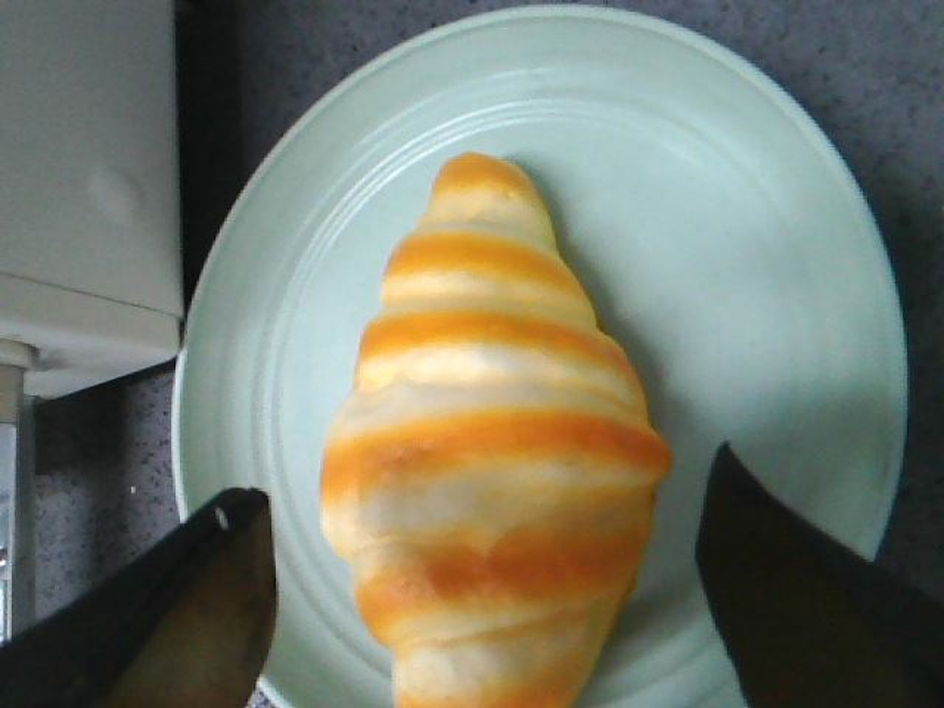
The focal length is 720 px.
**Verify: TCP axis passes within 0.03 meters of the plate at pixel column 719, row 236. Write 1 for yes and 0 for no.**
0

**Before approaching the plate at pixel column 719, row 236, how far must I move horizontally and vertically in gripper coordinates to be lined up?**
0.060 meters to the right / 0.030 meters up

